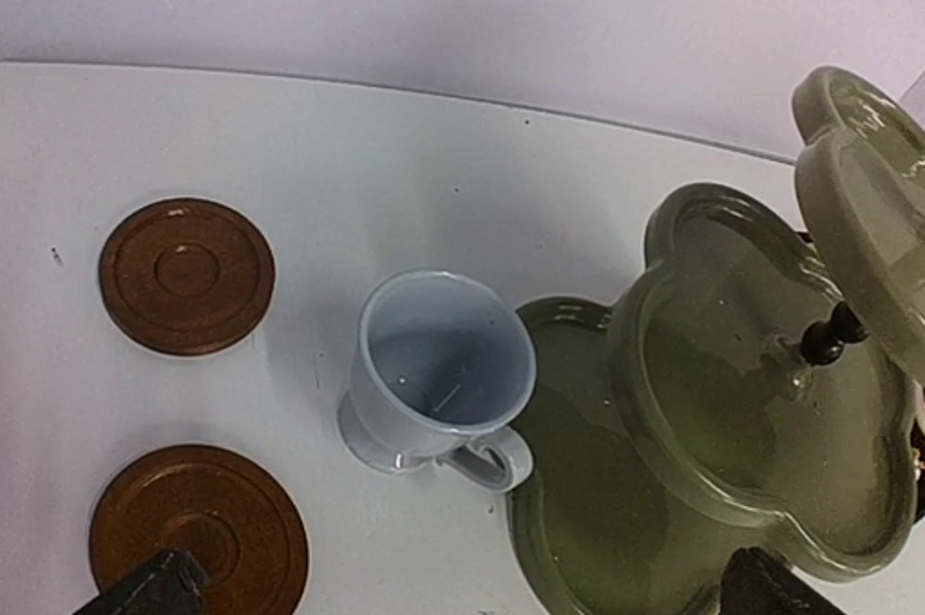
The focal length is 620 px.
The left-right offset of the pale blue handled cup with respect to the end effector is 1.6 cm to the left.
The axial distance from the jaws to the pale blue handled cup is 21.8 cm.
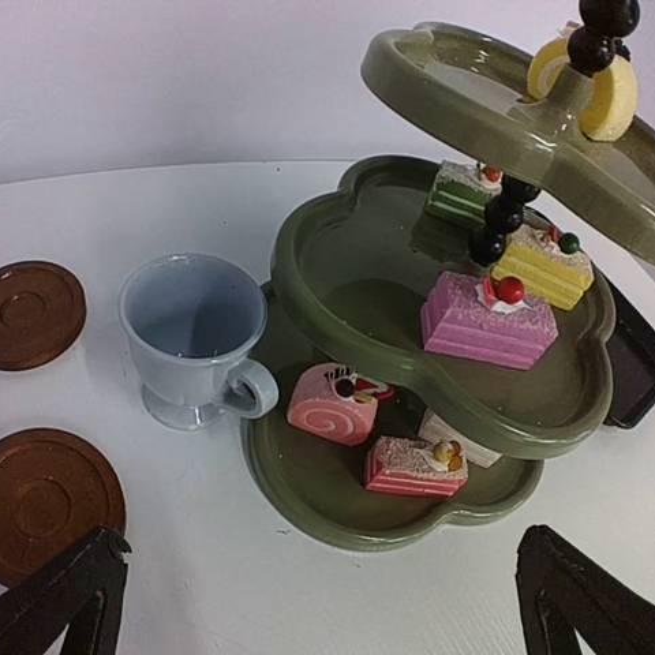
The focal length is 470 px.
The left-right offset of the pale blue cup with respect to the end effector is 9.0 cm to the left.
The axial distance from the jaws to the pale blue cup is 21.6 cm.
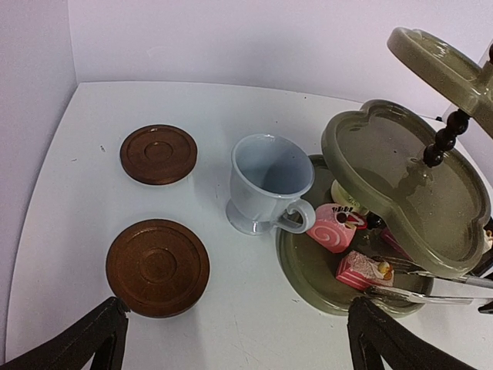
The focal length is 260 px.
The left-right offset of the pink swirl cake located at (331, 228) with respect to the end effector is 10.9 cm to the right.
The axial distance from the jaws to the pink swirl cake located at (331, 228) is 17.7 cm.
